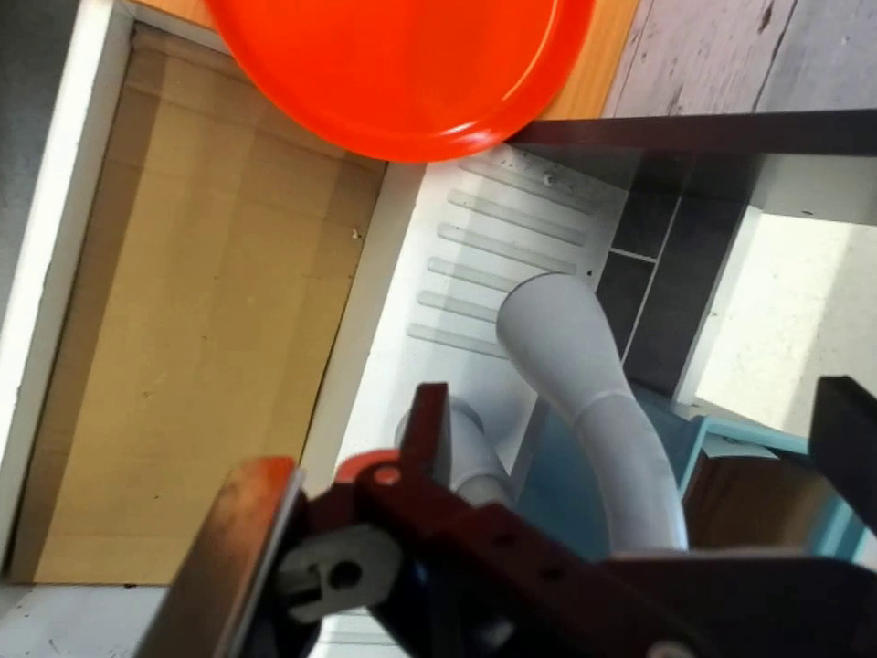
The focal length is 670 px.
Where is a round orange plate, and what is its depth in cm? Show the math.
Location: (413, 79)
Endpoints: (254, 80), (565, 80)
Size in the image = 565 - 254 = 311 px
Physical size ≈ 14.4 cm
Depth = focal length * physical size / size in the image = 670 * 14.4 / 311 = 31.0 cm
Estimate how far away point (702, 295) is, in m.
0.309
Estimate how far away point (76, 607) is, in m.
0.388
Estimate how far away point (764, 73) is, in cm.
26.2
